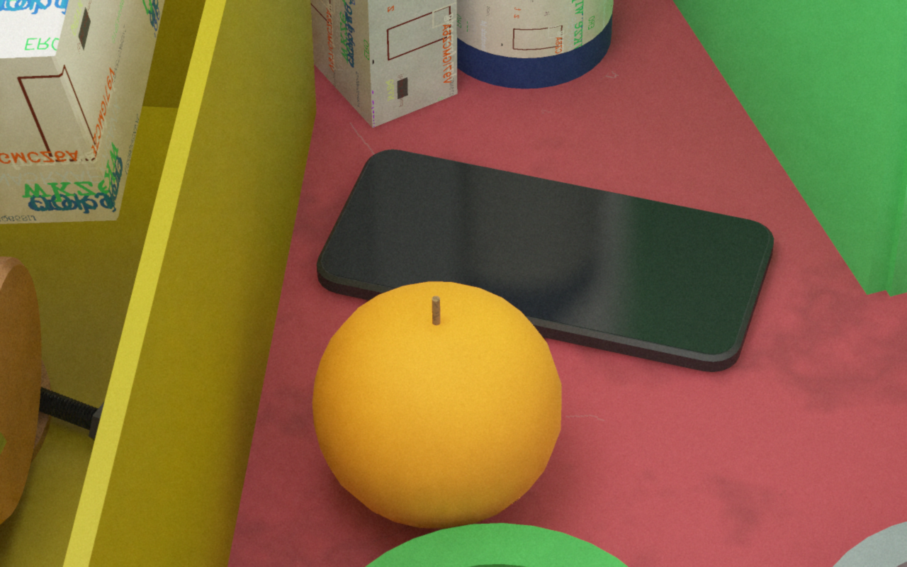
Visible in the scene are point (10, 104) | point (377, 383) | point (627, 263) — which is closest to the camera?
point (10, 104)

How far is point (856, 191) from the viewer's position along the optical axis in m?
0.924

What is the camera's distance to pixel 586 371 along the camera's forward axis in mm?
911

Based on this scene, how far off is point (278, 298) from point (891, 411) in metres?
0.212

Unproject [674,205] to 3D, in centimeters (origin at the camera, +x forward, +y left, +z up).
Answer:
(95.8, -7.8, 2.8)

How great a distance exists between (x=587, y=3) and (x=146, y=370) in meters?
0.358

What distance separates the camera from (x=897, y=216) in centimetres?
91.4

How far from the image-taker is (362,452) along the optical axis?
0.822 meters

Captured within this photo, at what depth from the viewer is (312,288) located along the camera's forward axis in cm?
94.0

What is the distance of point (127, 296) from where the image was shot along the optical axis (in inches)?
36.77

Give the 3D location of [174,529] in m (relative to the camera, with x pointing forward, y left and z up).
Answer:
(0.747, 0.077, -0.068)

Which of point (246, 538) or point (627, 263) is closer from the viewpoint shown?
point (246, 538)

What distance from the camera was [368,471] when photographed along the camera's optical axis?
82.3cm

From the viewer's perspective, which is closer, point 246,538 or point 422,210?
point 246,538

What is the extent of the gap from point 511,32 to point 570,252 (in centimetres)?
10.2

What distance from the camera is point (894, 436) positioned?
0.888m

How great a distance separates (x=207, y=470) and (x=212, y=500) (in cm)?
1.6
